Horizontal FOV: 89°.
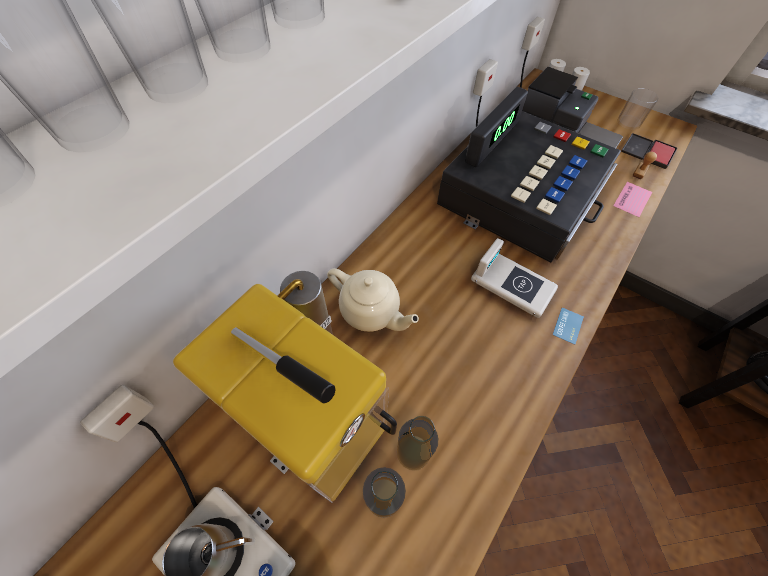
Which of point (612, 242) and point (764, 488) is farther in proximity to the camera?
point (764, 488)

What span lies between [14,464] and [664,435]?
6.848 ft

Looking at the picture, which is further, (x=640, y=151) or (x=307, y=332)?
(x=640, y=151)

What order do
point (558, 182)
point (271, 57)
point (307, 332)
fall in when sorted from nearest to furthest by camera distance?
point (271, 57) → point (307, 332) → point (558, 182)

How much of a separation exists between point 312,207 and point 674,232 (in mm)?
1709

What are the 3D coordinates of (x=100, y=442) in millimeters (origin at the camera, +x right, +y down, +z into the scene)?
(-471, 257, 652)

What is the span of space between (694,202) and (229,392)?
6.196 ft

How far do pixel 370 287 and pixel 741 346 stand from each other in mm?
1758

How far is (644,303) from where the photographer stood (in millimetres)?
2030

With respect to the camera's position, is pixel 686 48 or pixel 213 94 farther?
pixel 686 48

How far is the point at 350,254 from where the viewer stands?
1067 millimetres

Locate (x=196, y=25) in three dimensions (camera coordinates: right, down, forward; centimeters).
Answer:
(-20.9, -29.3, 43.9)

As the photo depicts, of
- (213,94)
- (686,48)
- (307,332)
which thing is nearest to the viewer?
(213,94)

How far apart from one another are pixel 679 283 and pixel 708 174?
597mm

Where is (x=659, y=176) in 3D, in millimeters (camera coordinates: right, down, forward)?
(864, -350, 1233)

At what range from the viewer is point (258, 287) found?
0.610m

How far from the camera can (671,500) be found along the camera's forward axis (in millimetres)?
1546

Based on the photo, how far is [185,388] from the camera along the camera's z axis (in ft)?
2.519

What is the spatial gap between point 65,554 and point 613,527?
5.589ft

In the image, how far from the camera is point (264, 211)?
69.1 cm

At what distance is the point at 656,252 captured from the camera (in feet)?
6.084

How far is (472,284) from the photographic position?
3.313ft

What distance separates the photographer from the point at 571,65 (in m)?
1.529
